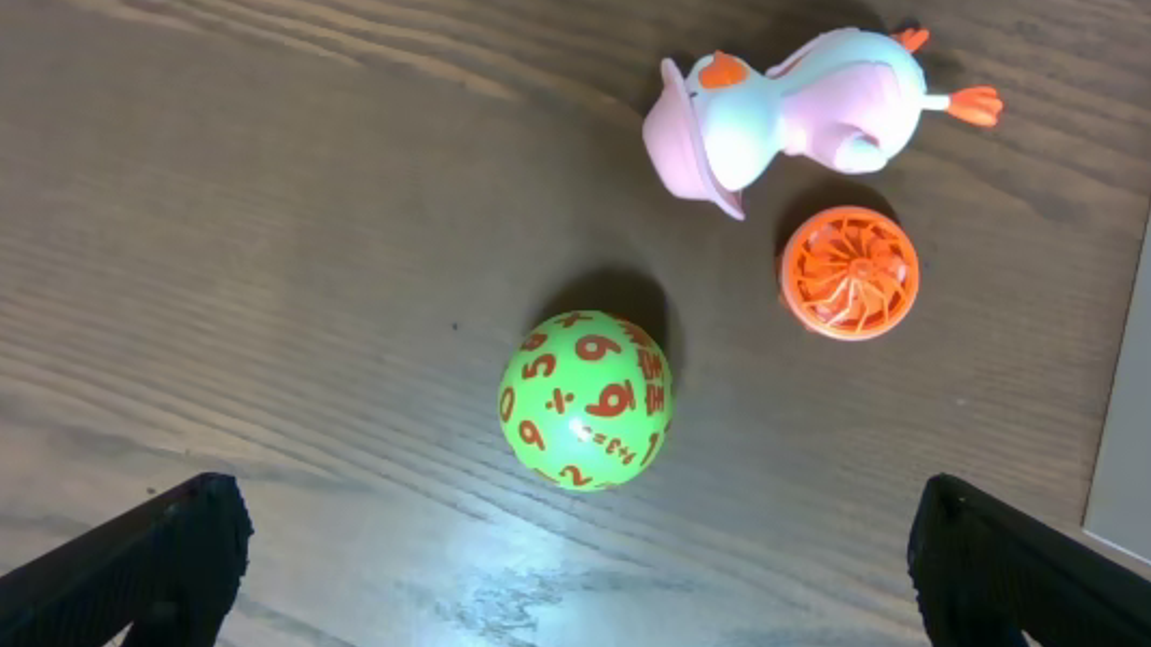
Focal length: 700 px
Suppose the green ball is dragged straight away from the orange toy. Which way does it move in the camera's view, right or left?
Left

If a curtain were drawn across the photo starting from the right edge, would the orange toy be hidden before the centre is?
Yes

